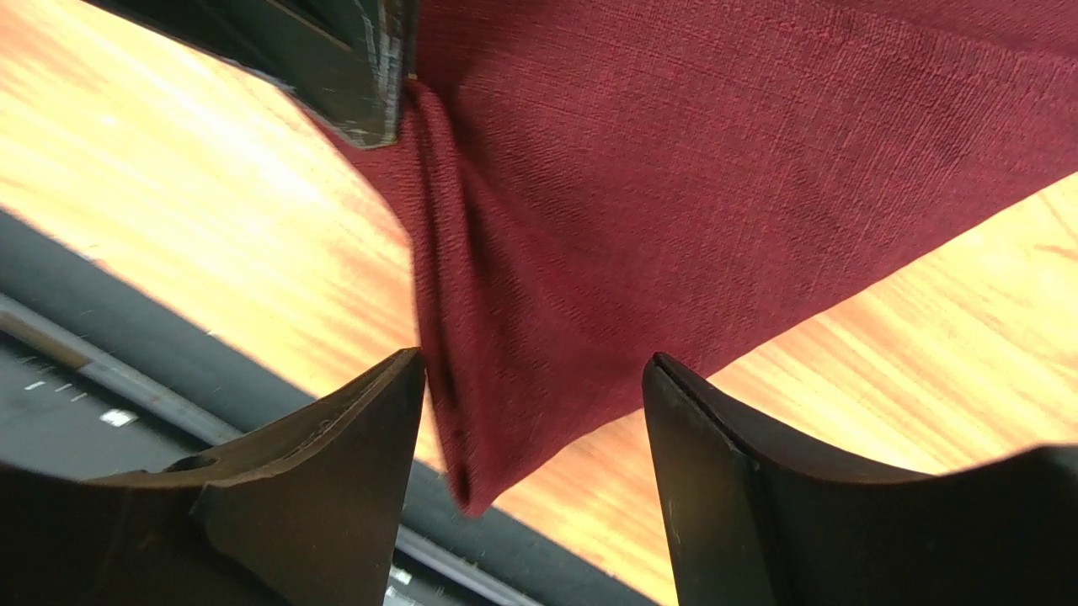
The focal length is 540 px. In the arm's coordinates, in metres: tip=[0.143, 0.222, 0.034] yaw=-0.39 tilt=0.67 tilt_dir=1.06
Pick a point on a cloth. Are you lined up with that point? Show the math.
Cloth: pixel (675, 165)
Where the gripper would land if it went straight down: (526, 350)
Offset right in the image ≈ 0.044 m
Offset up in the image ≈ 0.053 m
Image right, in the arm's axes = (cos(yaw), sin(yaw)) = (cos(-0.39), sin(-0.39)) = (0.925, -0.380)
Image up, in the arm's axes = (-sin(yaw), cos(yaw)) = (0.380, 0.925)
Move = offset right × image right + offset up × image up = 0.044 × (0.925, -0.380) + 0.053 × (0.380, 0.925) = (0.061, 0.032) m
Goal = tip + move = (0.143, 0.222) + (0.061, 0.032) = (0.204, 0.254) m
Distance to move = √(0.061² + 0.032²) = 0.069 m
Lined up (within 0.02 m)? 0.069 ≥ 0.02, so no
